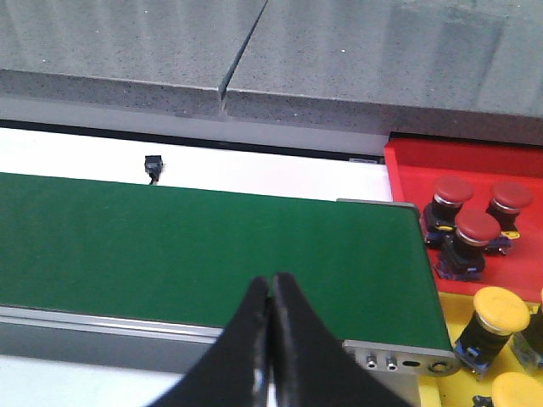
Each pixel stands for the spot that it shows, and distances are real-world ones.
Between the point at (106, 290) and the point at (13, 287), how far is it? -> Best guess: 0.070 metres.
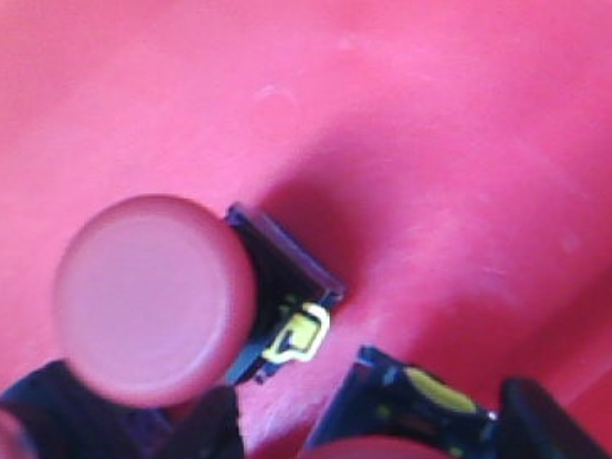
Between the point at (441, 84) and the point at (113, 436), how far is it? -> Best guess: 0.120 metres.
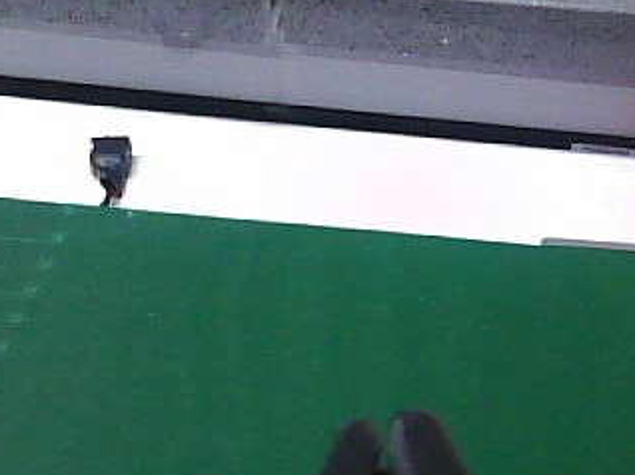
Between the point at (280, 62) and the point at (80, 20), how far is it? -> Best guess: 0.113 metres.
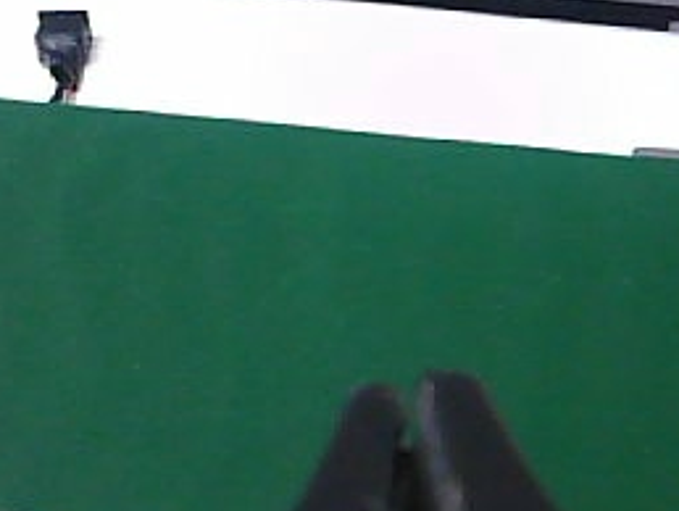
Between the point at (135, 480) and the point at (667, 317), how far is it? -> Best guess: 0.147 metres.
